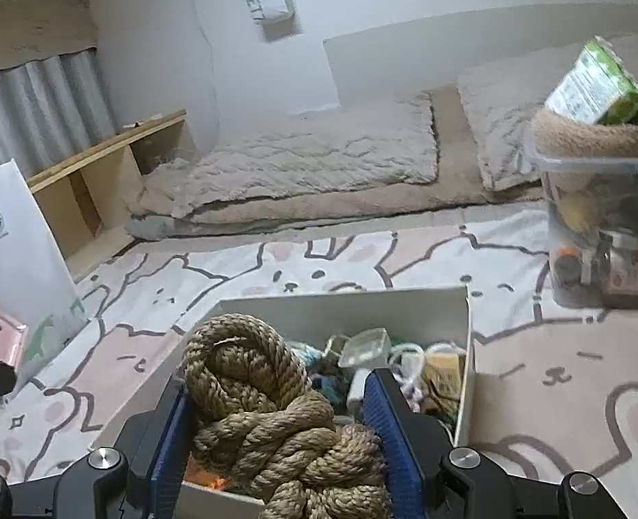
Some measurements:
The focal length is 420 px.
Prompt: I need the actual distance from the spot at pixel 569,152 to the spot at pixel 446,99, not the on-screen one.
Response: Looks like 74.2 centimetres.

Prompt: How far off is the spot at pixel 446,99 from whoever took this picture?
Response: About 106.8 centimetres from the camera.

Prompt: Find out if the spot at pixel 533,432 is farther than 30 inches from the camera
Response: nope

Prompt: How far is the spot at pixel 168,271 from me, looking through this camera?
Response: Its depth is about 90.4 centimetres.

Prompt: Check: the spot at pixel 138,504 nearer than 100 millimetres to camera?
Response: yep

